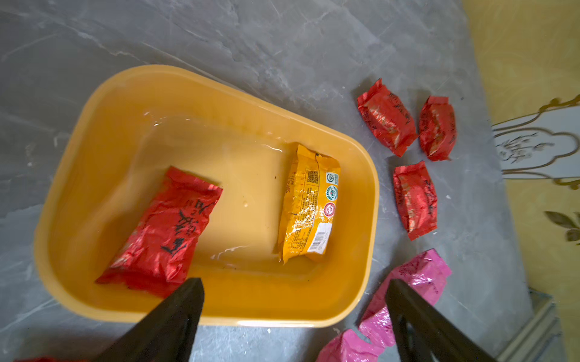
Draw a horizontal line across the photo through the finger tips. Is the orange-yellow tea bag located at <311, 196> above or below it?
The orange-yellow tea bag located at <311, 196> appears above the finger tips in the photo.

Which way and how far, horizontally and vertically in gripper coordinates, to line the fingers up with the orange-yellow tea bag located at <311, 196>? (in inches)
Go 0.8 in right and 0.9 in down.

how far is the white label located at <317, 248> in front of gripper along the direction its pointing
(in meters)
About 0.104 m, forward only.

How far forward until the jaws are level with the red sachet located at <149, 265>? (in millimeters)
Roughly 44 mm ahead of the tips.

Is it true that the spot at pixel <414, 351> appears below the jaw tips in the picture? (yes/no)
Yes.

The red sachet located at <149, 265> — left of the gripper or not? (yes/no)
yes

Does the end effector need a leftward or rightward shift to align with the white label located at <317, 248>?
The answer is right.

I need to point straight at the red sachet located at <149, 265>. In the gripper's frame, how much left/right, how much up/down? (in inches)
To line the gripper up with the red sachet located at <149, 265> in its own frame, it should move 4.1 in left and 1.4 in down.

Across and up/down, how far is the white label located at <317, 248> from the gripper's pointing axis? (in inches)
The gripper should go 1.1 in right and 3.2 in down.

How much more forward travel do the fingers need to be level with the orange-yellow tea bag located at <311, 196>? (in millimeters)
Approximately 112 mm.

